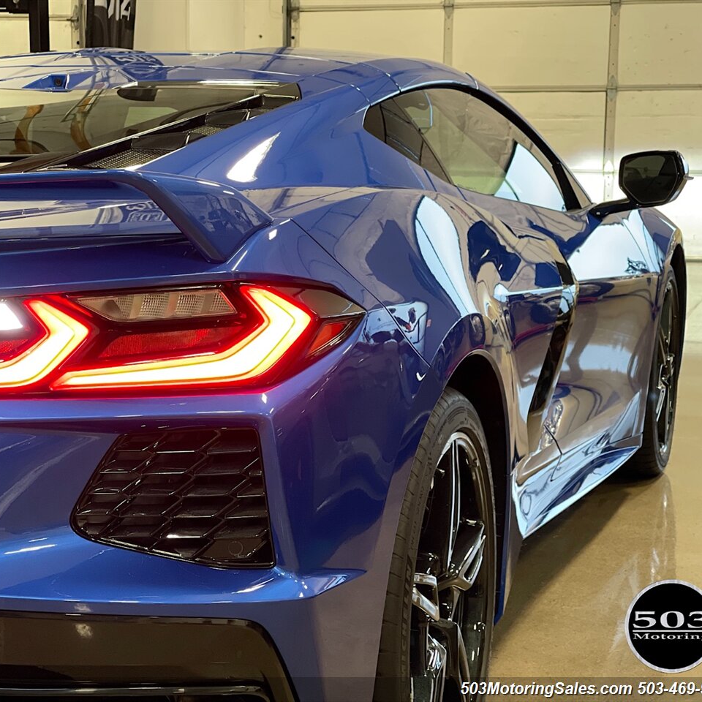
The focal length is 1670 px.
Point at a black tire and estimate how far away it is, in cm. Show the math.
Pixel: (662, 388)
Opposite edges: (649, 477), (675, 274)
Size in the image = sqrt((675 - 649)^2 + (477 - 274)^2) = 205 px
True size: about 53.5 cm
Depth = focal length * true size / size in the image = 1670 * 53.5 / 205 = 435.8 cm
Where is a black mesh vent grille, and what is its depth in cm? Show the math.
Pixel: (181, 497)
Opposite edges: (85, 491), (265, 503)
Size in the image = sqrt((265 - 85)^2 + (503 - 491)^2) = 180 px
True size: about 22.4 cm
Depth = focal length * true size / size in the image = 1670 * 22.4 / 180 = 207.8 cm
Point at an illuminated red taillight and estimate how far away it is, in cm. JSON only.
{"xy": [100, 341], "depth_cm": 208.1}
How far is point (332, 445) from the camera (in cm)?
214.7
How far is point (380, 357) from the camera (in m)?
2.234
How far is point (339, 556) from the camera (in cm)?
216.9
